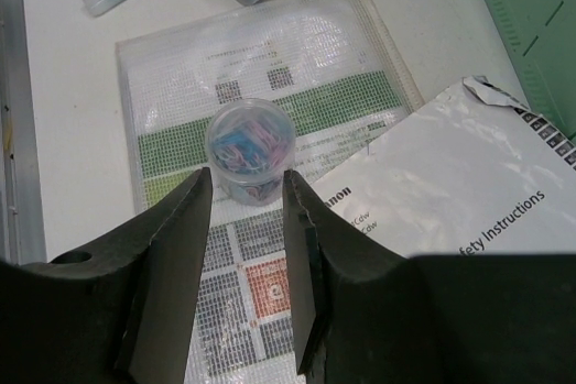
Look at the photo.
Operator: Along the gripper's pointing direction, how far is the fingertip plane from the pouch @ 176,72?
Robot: 19.5 cm.
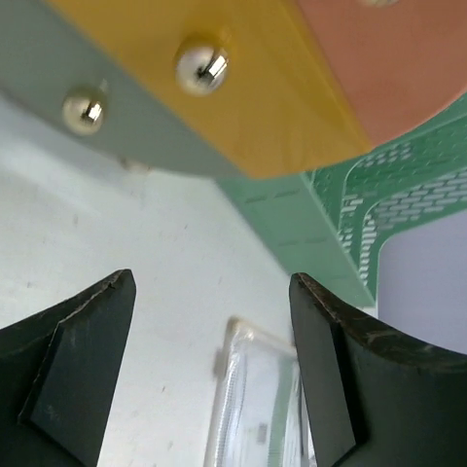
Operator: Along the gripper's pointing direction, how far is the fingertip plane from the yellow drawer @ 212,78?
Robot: 6.3 cm.
